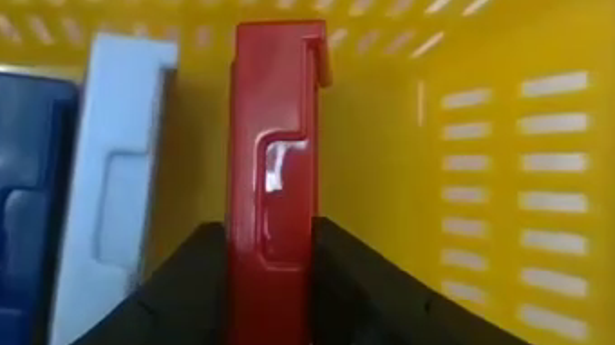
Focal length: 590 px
How far away from the viewer does the red block at 274,116 sit (inches)? -> About 3.9 in.
Please determine how far apart the yellow tray at 536,24 and the spot at 93,302 are. Answer in inches. -> About 3.7 in.
which is nearer, the spot at 449,159 or the pale blue block at 116,170 -> The pale blue block at 116,170.
Depth estimate for the spot at 93,302, please. Answer in inches. -> About 3.9 in.
I want to know how far the spot at 612,120 is from the camera. Answer in inches. -> About 4.0 in.
